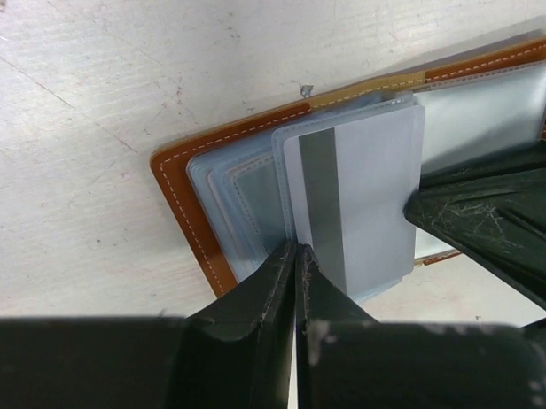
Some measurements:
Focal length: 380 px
How far from the camera would you say the point at (11, 278) is? Write numbers in words.

Fifteen centimetres

Can you estimate how far the silver-grey credit card near (374, 193) is from the point at (107, 35)? Write numbers in words.

Ten centimetres

In this photo, does the silver-grey credit card near (374, 193) lie less than 9 centimetres from the point the shot was taken from? Reply YES or NO.

NO

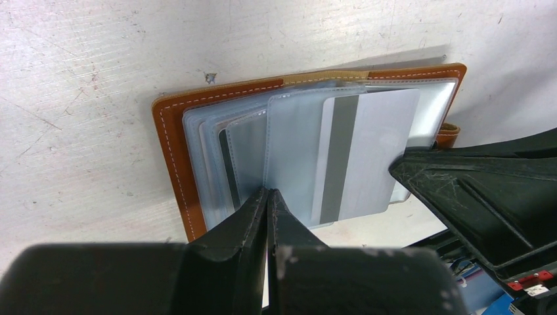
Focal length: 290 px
How far from the camera would you say the silver credit card near (381, 154) is? Write numbers in words.

Sixteen centimetres

Can you estimate how far the silver credit card near (381, 154) is from the point at (342, 93)? Write numbers in words.

Five centimetres

In this photo, does the point at (422, 153) lie less than 40 centimetres from the point the shot was taken from? Reply YES or NO.

YES

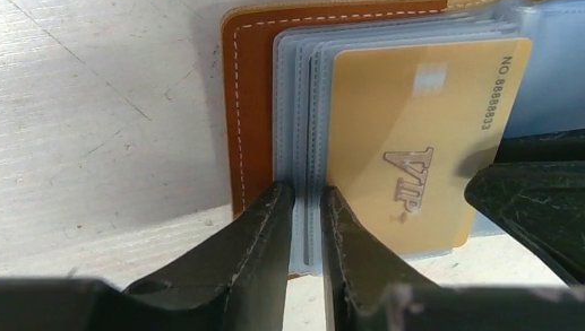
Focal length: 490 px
How far from the camera would you say the gold credit card near (414, 142) is? Write numbers in words.

Fourteen centimetres

Can you estimate how far the point at (551, 7) is from the gold credit card near (414, 142)? Write numbers in words.

Five centimetres

In this photo, does the point at (351, 200) lie less than 40 centimetres from the point the shot was taken from? Reply YES or NO.

YES

